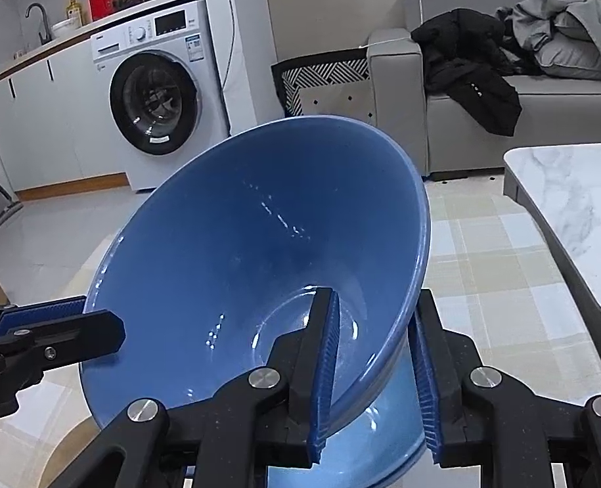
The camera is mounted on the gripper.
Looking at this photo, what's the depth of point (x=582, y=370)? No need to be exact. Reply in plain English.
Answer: Seen from the camera, point (x=582, y=370) lies at a depth of 31 cm.
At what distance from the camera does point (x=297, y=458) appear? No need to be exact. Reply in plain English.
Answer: From the viewpoint of this photo, point (x=297, y=458) is 7 cm away.
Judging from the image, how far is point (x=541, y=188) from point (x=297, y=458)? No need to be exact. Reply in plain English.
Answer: The real-world distance between point (x=541, y=188) and point (x=297, y=458) is approximately 87 cm.
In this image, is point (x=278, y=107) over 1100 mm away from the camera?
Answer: yes
